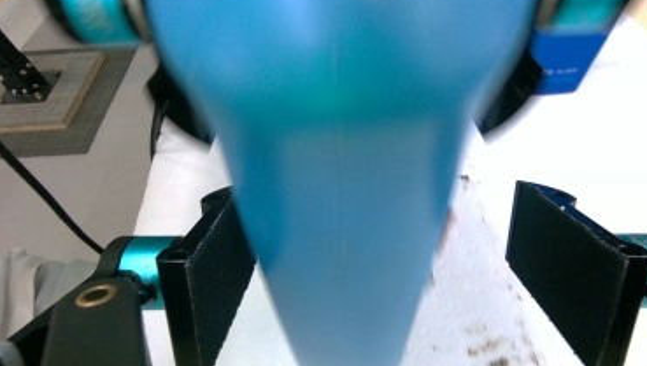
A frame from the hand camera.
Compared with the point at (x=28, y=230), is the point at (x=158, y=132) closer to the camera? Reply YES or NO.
YES
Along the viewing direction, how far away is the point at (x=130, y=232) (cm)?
It's roughly 101.1 centimeters from the lens.
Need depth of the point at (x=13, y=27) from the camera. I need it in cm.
About 157.6 centimeters from the camera.
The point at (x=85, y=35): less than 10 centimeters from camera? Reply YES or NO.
YES
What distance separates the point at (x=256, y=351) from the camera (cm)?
Somewhere near 23.3 centimeters.
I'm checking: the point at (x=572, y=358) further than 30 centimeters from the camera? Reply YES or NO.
NO
